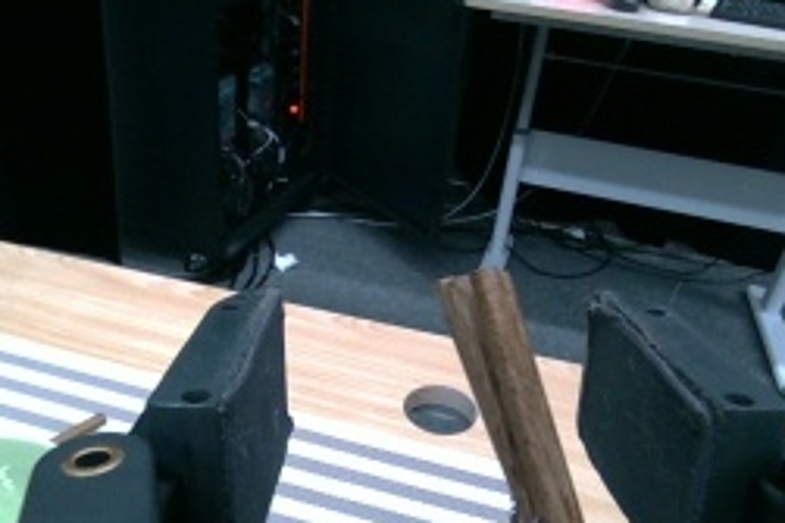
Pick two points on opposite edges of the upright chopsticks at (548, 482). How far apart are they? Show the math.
Physical size ≈ 1.7 cm
Endpoints: (510, 494), (570, 476)
Size in the image = √((570 − 510)² + (494 − 476)²) = 63 px
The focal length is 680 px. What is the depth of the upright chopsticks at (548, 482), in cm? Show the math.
Depth = focal length × physical size ÷ size in the image = 680 × 1.7 ÷ 63 = 18.3 cm
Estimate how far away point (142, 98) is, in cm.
147.4
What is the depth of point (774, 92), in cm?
156.2
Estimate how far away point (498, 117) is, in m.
1.932
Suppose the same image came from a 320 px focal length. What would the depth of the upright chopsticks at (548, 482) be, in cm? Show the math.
Depth = focal length × physical size ÷ size in the image = 320 × 1.7 ÷ 63 = 8.6 cm
